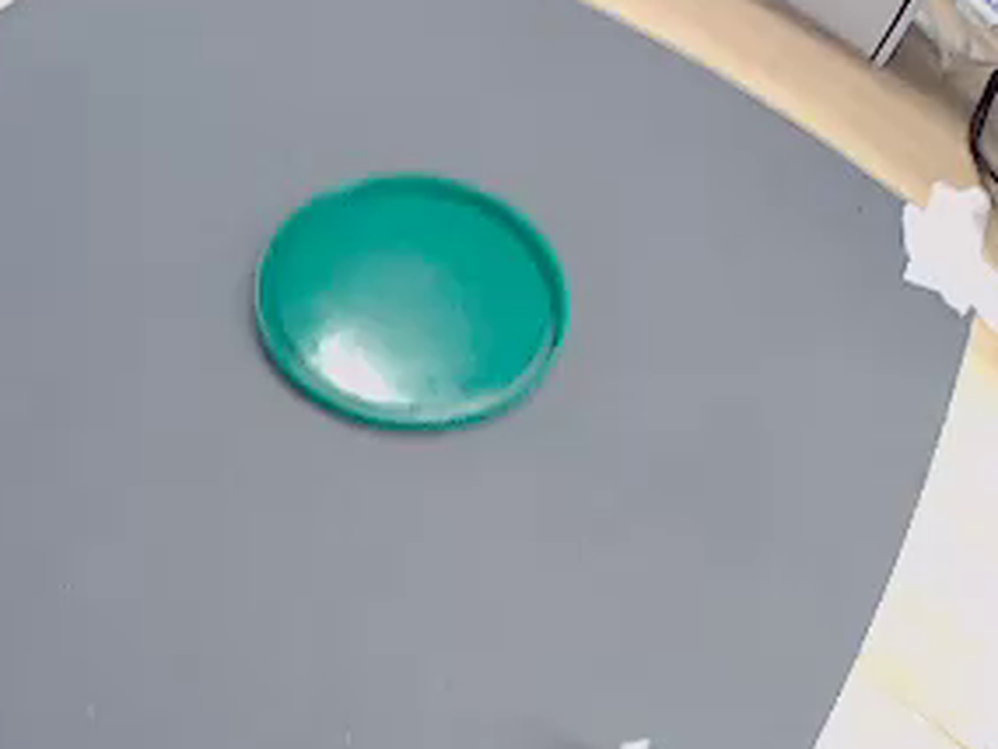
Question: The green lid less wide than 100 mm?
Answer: Yes

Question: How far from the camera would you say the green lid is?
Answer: 271 mm

